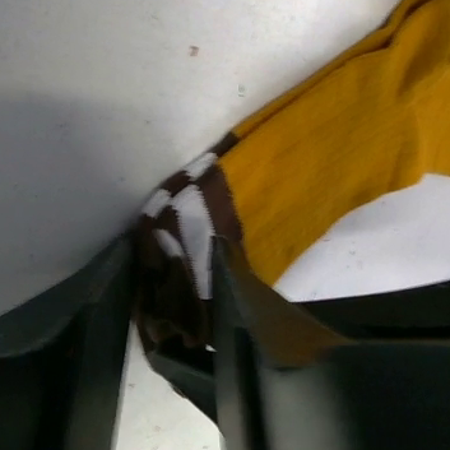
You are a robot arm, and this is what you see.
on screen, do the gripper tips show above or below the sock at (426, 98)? below
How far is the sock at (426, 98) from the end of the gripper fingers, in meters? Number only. 0.142
